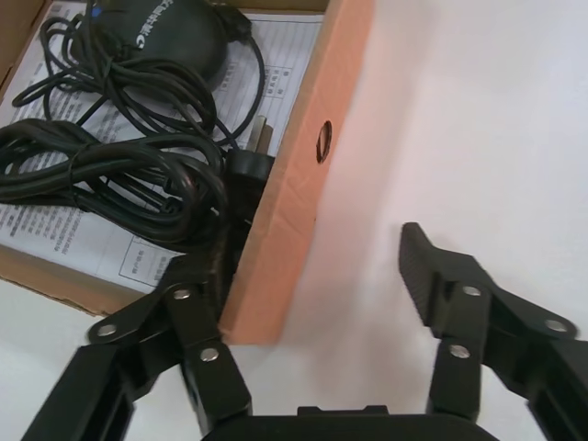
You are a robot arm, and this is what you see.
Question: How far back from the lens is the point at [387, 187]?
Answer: about 17.6 cm

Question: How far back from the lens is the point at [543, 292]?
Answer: about 15.0 cm

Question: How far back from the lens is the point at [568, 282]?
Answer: about 14.9 cm

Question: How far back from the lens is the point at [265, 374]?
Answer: about 17.3 cm

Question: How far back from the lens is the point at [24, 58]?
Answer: about 25.7 cm

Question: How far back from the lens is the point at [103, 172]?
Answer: about 18.7 cm

